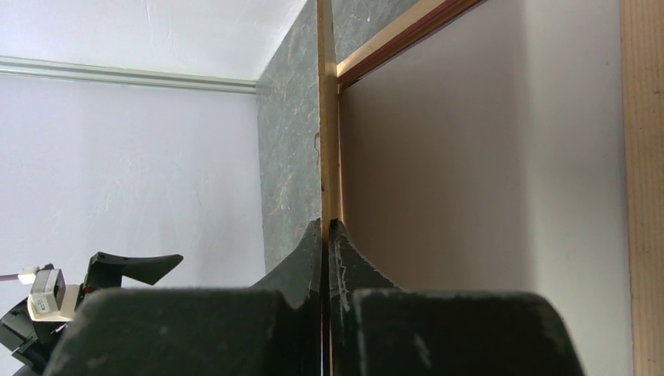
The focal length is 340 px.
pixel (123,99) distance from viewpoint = 82.3 cm
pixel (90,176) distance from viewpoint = 78.6 cm
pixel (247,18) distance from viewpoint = 62.1 cm
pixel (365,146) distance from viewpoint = 38.0 cm
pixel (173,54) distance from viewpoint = 75.0 cm
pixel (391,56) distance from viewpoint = 32.7 cm
